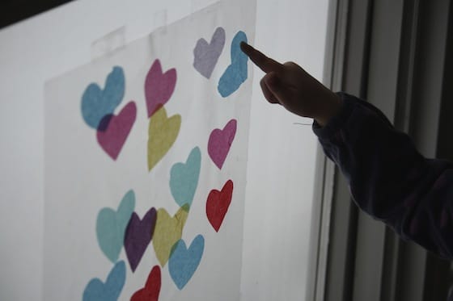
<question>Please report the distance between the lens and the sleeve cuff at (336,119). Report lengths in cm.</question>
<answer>88.6 centimeters.</answer>
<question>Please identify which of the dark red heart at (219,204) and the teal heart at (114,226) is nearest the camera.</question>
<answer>The teal heart.</answer>
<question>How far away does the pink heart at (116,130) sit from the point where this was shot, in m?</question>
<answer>0.722 meters.</answer>
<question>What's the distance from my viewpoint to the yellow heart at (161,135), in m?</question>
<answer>0.789 meters.</answer>
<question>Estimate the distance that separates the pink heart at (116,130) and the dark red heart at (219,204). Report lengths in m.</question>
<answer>0.234 meters.</answer>
